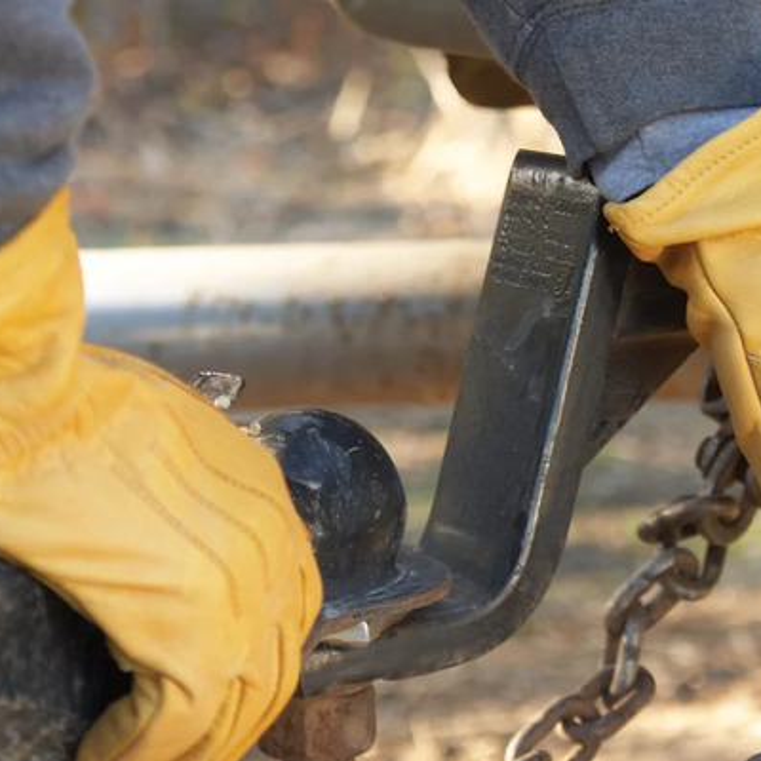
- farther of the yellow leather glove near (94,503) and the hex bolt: the hex bolt
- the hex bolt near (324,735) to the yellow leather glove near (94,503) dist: 17.9 centimeters
